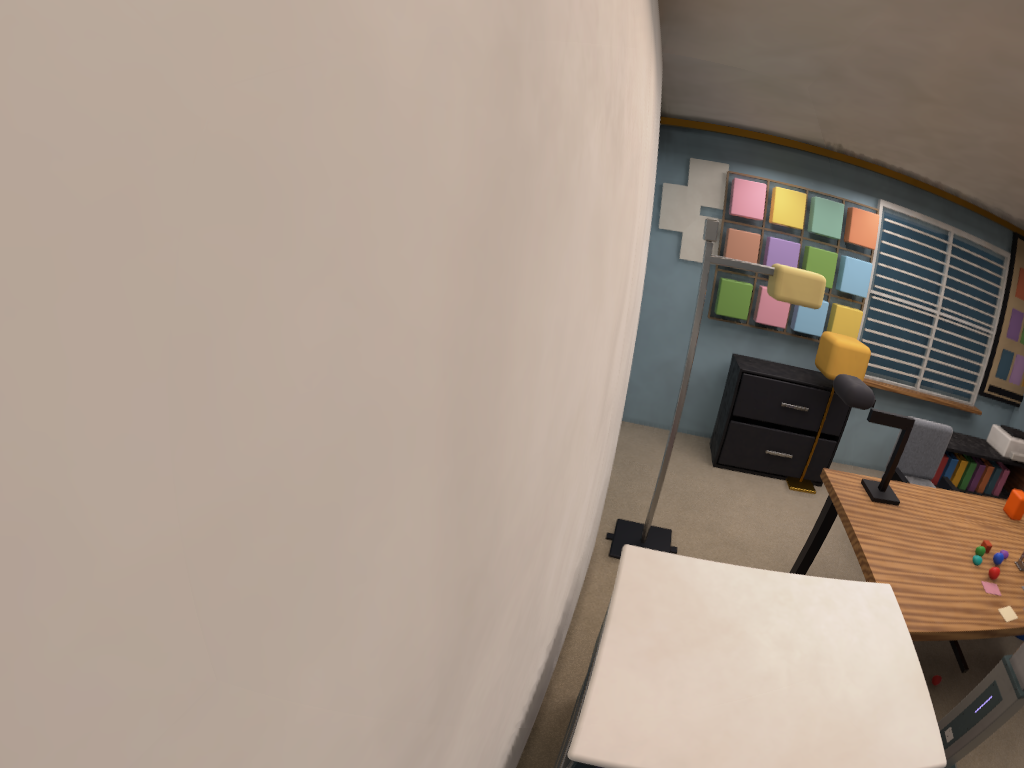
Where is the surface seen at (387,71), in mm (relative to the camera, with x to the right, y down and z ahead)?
(-27, -68, 76)

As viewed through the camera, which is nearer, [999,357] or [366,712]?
[366,712]

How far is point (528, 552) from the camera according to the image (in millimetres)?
343

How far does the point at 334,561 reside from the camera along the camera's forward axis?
0.10 metres

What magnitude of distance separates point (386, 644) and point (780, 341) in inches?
152.58

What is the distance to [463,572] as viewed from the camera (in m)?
0.19

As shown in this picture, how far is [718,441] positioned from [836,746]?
2.92 metres

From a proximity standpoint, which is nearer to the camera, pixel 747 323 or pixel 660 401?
pixel 747 323

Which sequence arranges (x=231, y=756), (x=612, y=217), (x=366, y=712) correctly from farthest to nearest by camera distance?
(x=612, y=217), (x=366, y=712), (x=231, y=756)

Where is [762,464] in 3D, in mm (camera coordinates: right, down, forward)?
(2003, 644, 3067)

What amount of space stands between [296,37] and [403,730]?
23.6 cm

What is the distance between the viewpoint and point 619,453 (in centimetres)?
339.0

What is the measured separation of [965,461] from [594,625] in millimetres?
3320

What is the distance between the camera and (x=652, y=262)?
3.38m

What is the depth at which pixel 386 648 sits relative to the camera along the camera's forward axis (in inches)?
4.97

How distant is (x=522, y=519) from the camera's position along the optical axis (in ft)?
0.96

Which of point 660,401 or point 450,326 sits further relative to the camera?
point 660,401

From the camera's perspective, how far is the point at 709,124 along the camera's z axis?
9.080 feet

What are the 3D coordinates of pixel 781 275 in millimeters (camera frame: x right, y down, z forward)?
(1168, -470, 1610)

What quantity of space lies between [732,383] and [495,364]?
3.40 m

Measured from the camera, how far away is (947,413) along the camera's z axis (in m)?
2.72

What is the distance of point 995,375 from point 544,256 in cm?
508.2

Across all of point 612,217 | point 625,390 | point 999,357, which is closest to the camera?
point 612,217
